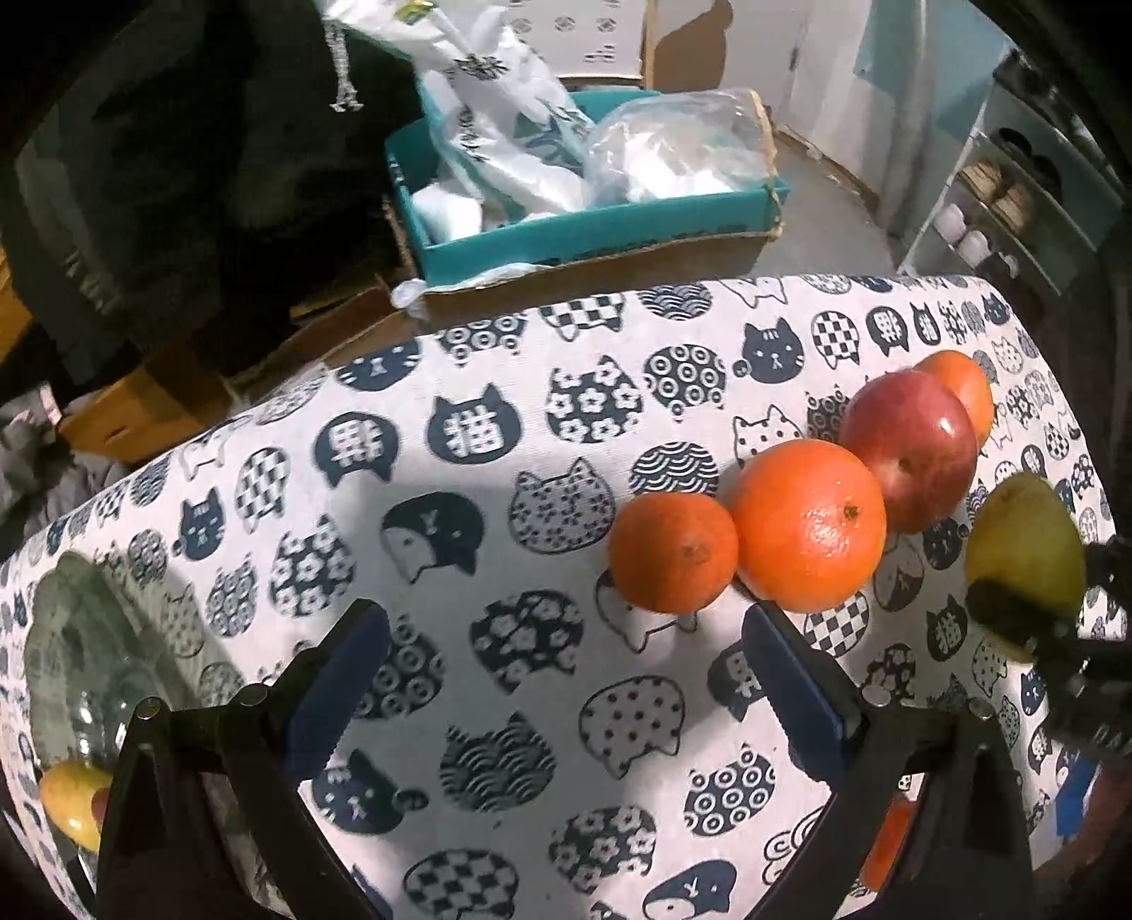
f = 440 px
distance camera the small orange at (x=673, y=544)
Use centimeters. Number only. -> 12.9
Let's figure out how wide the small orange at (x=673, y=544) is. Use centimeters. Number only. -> 4.3
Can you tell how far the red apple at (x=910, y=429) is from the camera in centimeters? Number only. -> 13.1
